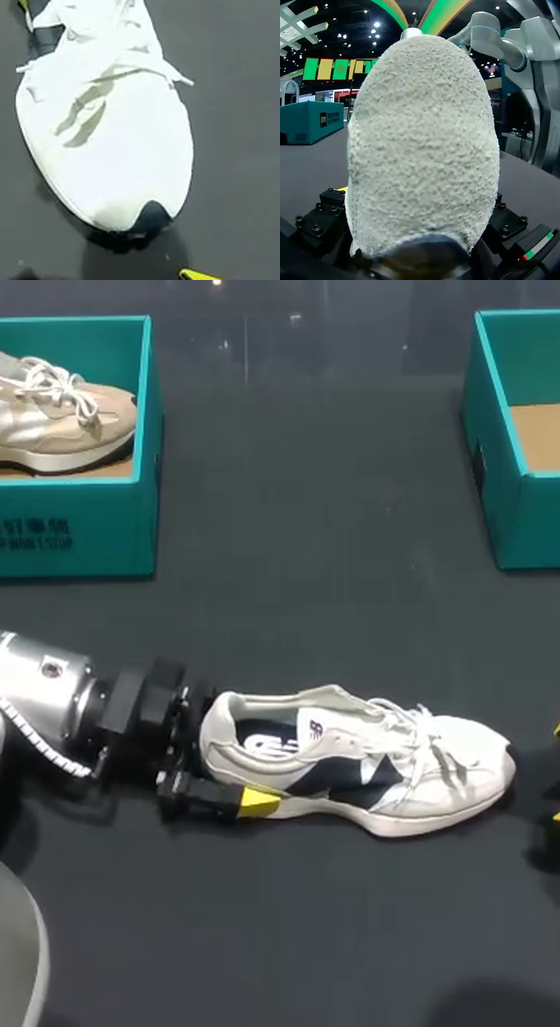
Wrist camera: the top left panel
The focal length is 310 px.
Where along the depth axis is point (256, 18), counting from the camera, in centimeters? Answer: 34.2 centimeters
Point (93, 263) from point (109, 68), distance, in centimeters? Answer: 12.3 centimeters
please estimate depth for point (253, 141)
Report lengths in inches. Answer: 10.0 inches
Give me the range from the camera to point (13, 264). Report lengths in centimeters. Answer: 17.8 centimeters
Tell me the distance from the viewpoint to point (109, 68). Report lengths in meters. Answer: 0.162 meters
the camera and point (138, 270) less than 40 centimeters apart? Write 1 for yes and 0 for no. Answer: 1
